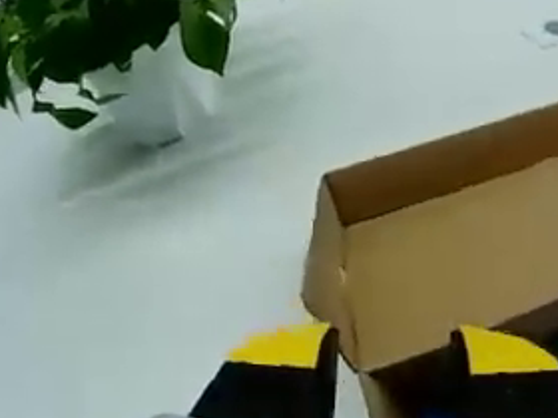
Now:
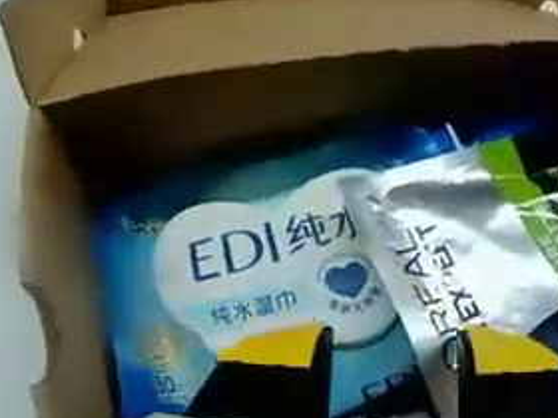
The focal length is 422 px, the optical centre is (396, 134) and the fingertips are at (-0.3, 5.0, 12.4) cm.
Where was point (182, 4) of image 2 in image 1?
[411, 205]
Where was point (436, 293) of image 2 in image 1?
out of view
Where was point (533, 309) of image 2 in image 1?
out of view
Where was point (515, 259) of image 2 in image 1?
out of view
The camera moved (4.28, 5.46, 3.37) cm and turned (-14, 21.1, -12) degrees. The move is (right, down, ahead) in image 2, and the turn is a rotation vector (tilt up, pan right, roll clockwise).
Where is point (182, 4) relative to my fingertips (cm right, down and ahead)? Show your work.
In image 1: (411, 205)
Lens distortion: too large to triangulate
Depth by eye: about 24.0 cm
Right of the camera: about -14.0 cm
Down from the camera: about -8.5 cm
From the fingertips = (right, down, depth) - fingertips = (-14.0, -8.5, 24.0) - (-0.3, 5.0, 12.4) = (-13.7, -13.5, 11.6) cm
Between the fingers? no
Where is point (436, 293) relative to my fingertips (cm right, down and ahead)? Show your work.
In image 1: out of view, so can't triangulate
Depth by eye: about 13.3 cm
Right of the camera: about 1.3 cm
Down from the camera: about 5.3 cm
From the fingertips = (right, down, depth) - fingertips = (1.3, 5.3, 13.3) - (-0.3, 5.0, 12.4) = (1.6, 0.3, 0.9) cm
Between the fingers? maybe
